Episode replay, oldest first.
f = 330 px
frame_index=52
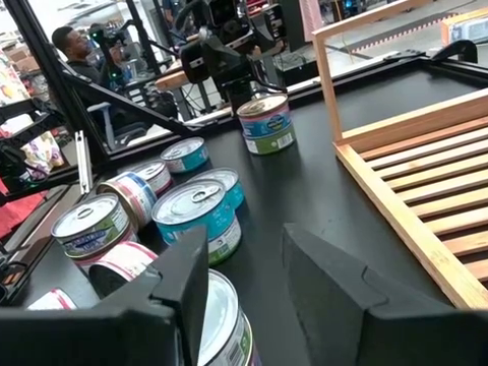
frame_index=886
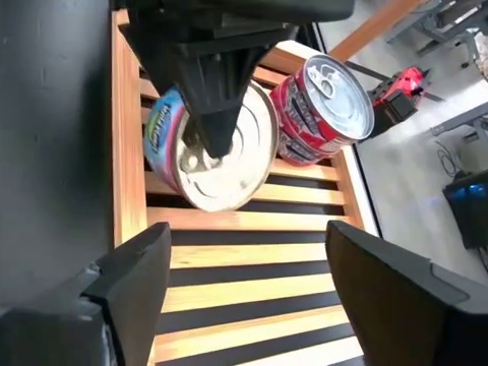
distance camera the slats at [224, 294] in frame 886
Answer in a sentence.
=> Relative to the camera, the slats at [224, 294] in frame 886 sits at a depth of 23.9 cm.
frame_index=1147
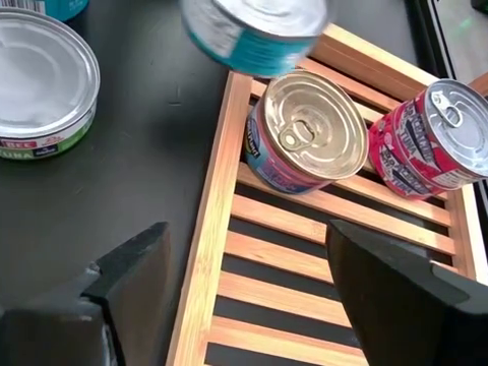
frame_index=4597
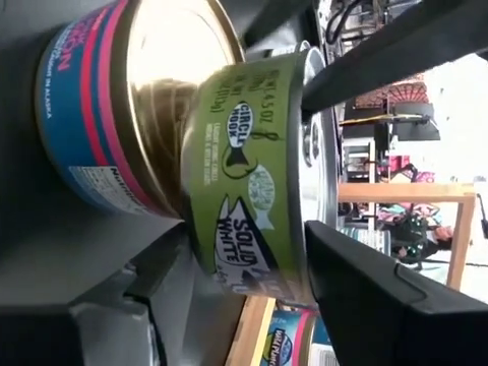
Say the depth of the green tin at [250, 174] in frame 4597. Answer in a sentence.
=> Seen from the camera, the green tin at [250, 174] in frame 4597 lies at a depth of 8.4 cm.
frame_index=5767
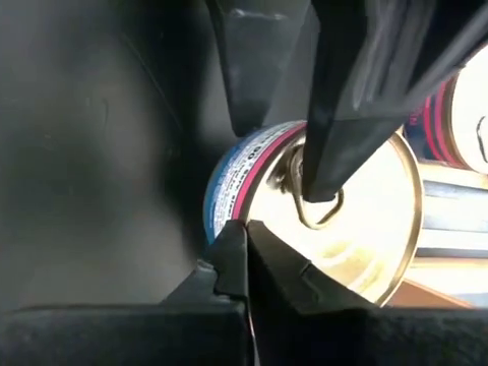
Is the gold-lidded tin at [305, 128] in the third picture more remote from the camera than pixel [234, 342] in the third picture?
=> yes
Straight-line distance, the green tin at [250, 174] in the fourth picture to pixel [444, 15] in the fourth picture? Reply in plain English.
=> Straight-line distance, the green tin at [250, 174] in the fourth picture to pixel [444, 15] in the fourth picture: 5.4 cm.
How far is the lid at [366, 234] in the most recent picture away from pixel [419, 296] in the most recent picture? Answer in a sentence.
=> The Euclidean distance from the lid at [366, 234] in the most recent picture to pixel [419, 296] in the most recent picture measures 8.6 cm.
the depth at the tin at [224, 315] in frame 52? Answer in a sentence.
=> From the lens, the tin at [224, 315] in frame 52 is about 19.7 cm away.
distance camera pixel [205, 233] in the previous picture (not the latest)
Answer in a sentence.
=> Measured from the camera, pixel [205, 233] in the previous picture (not the latest) is 9.0 cm away.
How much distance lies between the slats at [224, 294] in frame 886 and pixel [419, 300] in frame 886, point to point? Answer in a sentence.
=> The real-world distance between the slats at [224, 294] in frame 886 and pixel [419, 300] in frame 886 is approximately 18.8 cm.
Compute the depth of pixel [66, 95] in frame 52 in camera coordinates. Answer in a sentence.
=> The camera sees pixel [66, 95] in frame 52 at a depth of 68.6 cm.
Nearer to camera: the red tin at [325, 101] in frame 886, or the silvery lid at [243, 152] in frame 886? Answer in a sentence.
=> Between the red tin at [325, 101] in frame 886 and the silvery lid at [243, 152] in frame 886, the one that comes first in depth is the silvery lid.
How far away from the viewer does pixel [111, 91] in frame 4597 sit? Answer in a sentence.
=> Measured from the camera, pixel [111, 91] in frame 4597 is 8.4 cm away.
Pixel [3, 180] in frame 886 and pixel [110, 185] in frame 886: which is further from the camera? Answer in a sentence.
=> Ranking pixel [3, 180] in frame 886 and pixel [110, 185] in frame 886 by depth, the farther comes out as pixel [110, 185] in frame 886.
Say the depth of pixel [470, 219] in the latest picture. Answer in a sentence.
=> From the lens, pixel [470, 219] in the latest picture is about 31.0 cm away.
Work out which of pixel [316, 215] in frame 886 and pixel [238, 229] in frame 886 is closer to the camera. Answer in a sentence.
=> Of pixel [316, 215] in frame 886 and pixel [238, 229] in frame 886, nearest the camera position is pixel [238, 229] in frame 886.
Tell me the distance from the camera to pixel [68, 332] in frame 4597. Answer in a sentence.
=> The depth at pixel [68, 332] in frame 4597 is 3.6 cm.
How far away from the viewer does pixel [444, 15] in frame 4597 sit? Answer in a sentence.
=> In camera coordinates, pixel [444, 15] in frame 4597 has a depth of 7.5 cm.
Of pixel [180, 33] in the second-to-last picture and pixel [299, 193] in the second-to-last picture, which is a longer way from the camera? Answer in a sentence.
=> Of pixel [180, 33] in the second-to-last picture and pixel [299, 193] in the second-to-last picture, the one with the larger depth is pixel [180, 33] in the second-to-last picture.
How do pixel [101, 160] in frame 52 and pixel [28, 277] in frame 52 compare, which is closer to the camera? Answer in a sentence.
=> In the depth comparison of pixel [101, 160] in frame 52 and pixel [28, 277] in frame 52, the closer one is pixel [28, 277] in frame 52.
